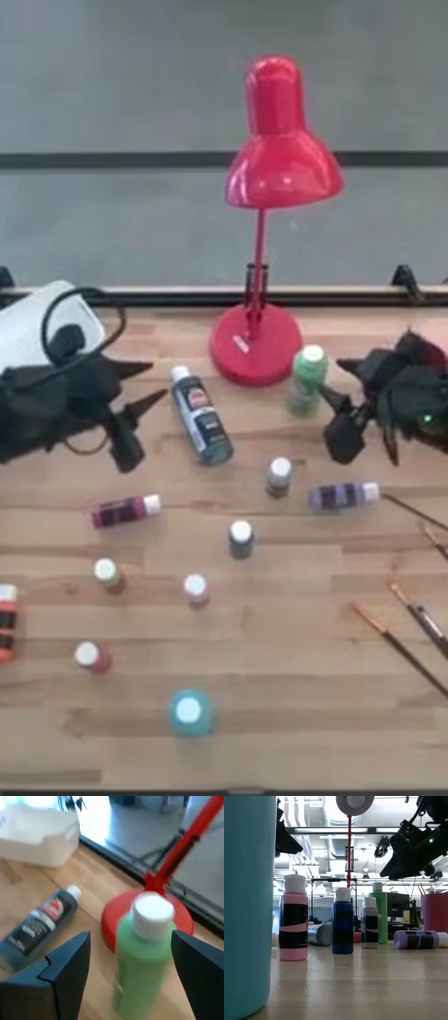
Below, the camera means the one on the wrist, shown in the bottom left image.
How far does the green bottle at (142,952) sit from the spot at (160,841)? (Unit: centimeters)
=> 244.1cm.
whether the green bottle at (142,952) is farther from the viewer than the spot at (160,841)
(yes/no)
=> No.
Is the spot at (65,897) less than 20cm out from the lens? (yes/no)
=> No.
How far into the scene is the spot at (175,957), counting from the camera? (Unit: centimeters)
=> 10.0cm.
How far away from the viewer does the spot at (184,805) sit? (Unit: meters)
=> 3.294m.
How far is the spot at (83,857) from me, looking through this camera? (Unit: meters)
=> 0.487m.
